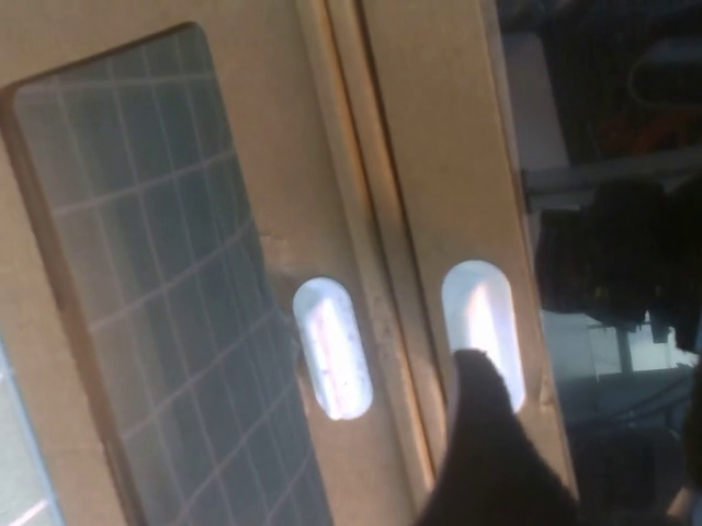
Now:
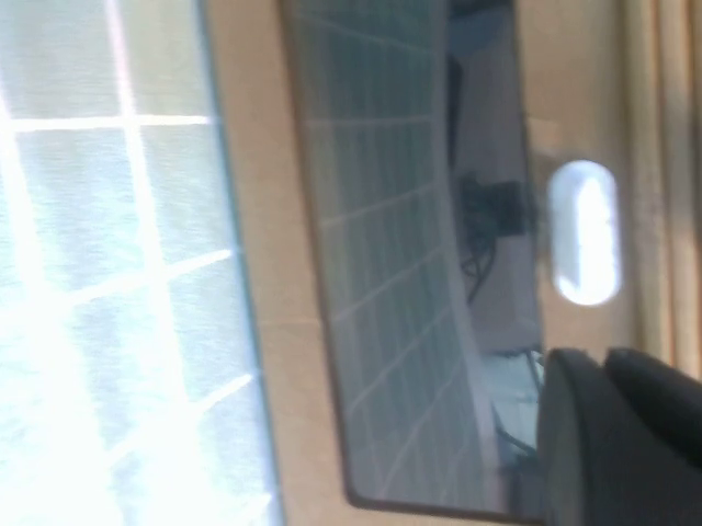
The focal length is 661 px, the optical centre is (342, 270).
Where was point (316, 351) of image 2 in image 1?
[103, 476]
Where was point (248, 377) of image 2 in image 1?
[42, 503]
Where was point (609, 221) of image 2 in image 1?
[351, 337]
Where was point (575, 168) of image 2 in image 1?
[313, 285]
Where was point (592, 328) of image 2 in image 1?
[355, 446]
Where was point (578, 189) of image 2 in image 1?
[318, 309]
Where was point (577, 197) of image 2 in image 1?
[318, 318]
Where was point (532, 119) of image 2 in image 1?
[265, 238]
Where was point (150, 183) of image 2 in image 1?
out of view
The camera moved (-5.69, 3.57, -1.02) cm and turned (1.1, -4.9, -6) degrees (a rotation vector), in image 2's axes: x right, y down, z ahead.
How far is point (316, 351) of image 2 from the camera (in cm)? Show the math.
Match in image 1: (103, 476)
Lens distortion: small
With the camera's turn undone = (103, 476) rotated by (-1.1, 4.9, 6) degrees = (144, 461)
Shift in x = 144 - 316 = -172 px
Pixels from centre = 144 - 342 = -198 px
Depth = (focal length * move right - pixels from centre * move ahead) / shift = (661 * (-5.69) - (-198) * (-1.02)) / (-172) = (-3761.09 - 201.96) / (-172) = -3963.05 / (-172) = 23.0 cm
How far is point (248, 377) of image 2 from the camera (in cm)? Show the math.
Match in image 1: (42, 503)
Lens distortion: small
With the camera's turn undone = (42, 503) rotated by (-1.1, 4.9, 6) degrees = (84, 480)
Shift in x = 84 - 248 = -164 px
Pixels from centre = 84 - 342 = -258 px
Depth = (focal length * move right - pixels from centre * move ahead) / shift = (661 * (-5.69) - (-258) * (-1.02)) / (-164) = (-3761.09 - 263.16) / (-164) = -4024.25 / (-164) = 24.5 cm
